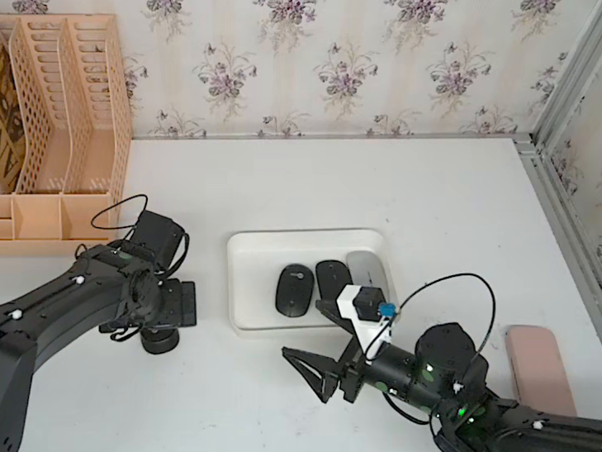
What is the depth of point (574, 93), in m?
1.17
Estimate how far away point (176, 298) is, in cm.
84.5
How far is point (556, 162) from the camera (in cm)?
124.8
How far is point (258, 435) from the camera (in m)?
0.86
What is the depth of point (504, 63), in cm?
114.6
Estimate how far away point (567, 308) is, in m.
0.99
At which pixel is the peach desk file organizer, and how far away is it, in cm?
(13, 132), 106.6 cm
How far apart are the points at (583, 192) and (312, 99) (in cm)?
55.9
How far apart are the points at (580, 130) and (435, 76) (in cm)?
29.7
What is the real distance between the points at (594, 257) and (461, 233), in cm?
26.3
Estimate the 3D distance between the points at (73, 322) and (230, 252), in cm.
48.4
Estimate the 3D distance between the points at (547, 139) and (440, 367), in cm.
80.6
